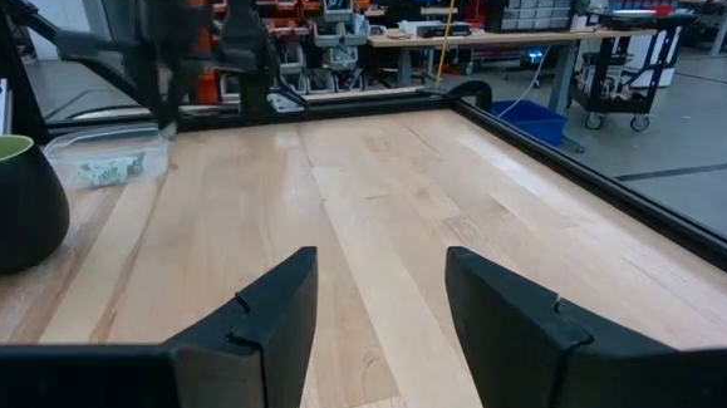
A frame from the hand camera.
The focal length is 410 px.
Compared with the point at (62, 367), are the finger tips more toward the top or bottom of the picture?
The finger tips are nearer the top of the picture than the point at (62, 367).
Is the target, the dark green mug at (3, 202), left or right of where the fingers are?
It's left for the dark green mug at (3, 202).
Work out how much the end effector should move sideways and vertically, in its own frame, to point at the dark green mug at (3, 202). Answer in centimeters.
Shift 27.9 cm left and 6.5 cm down.
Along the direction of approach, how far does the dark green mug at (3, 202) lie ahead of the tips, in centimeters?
20.0 cm forward.
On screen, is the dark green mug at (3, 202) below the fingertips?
No.
